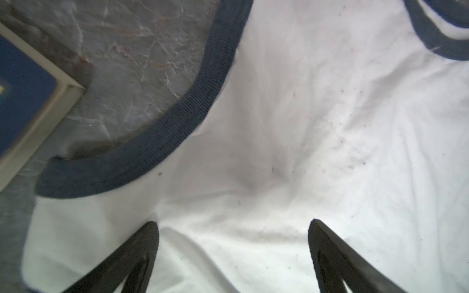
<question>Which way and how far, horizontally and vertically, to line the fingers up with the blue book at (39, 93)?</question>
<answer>Just 82 millimetres left and 73 millimetres up.</answer>
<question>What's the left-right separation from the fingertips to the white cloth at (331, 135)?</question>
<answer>Looks like 77 millimetres right.</answer>
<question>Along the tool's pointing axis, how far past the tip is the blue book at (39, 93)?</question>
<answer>Roughly 10 millimetres.</answer>
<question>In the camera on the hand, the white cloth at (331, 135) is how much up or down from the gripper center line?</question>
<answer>33 millimetres up.</answer>
